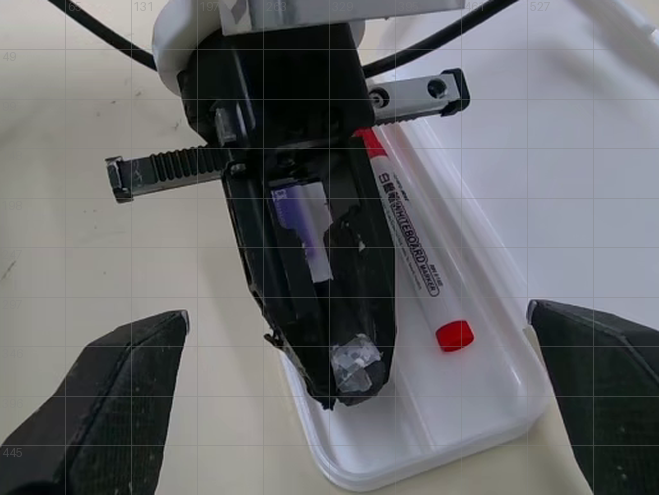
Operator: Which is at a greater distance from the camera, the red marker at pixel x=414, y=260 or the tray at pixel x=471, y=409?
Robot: the red marker
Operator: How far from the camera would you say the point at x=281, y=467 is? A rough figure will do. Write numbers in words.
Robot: eighteen centimetres
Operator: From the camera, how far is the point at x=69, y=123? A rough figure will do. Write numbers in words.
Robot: twenty-eight centimetres
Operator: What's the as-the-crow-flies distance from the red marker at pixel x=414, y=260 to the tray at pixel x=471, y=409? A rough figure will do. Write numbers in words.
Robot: seven centimetres
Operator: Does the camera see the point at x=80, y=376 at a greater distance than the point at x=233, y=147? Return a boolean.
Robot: false
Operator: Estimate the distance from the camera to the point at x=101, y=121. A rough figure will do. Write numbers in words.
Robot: twenty-eight centimetres
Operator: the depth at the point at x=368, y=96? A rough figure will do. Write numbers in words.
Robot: fourteen centimetres
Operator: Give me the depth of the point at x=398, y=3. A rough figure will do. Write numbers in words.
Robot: nine centimetres
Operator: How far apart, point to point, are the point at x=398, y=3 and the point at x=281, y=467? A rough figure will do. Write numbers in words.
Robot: fifteen centimetres
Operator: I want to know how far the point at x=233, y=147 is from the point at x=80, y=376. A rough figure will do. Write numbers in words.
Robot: eight centimetres
